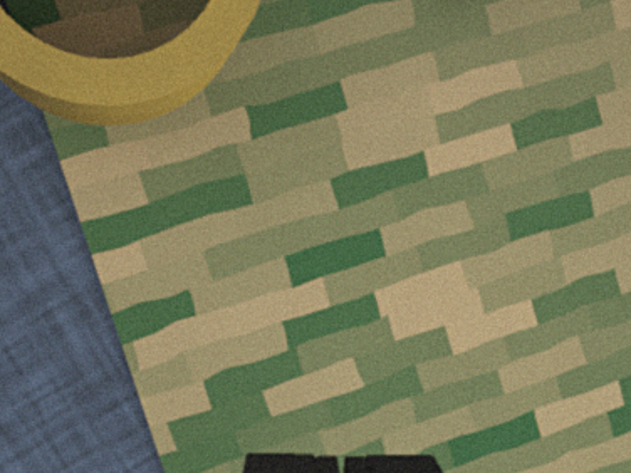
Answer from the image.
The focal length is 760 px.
Tell me the distance from the viewpoint to the spot at pixel column 259, row 208. (Unit: inches) Return JSON. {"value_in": 11.4}
Which is at a greater distance from the camera, the spot at pixel column 207, row 208 or the spot at pixel column 620, row 299? Return JSON. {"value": "spot at pixel column 620, row 299"}
Looking at this photo, what's the depth of the spot at pixel column 84, row 457? (Unit: inches) Return JSON. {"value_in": 10.9}
Depth to the spot at pixel column 86, row 353, please. (Unit: inches) Return JSON. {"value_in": 10.9}
How far into the scene is the spot at pixel column 561, row 163, counting from the camera? (Unit: inches) Return JSON. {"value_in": 12.6}
Checking: how far is the spot at pixel column 17, row 14 from my camera right now? (Unit: inches) Return JSON. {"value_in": 10.5}
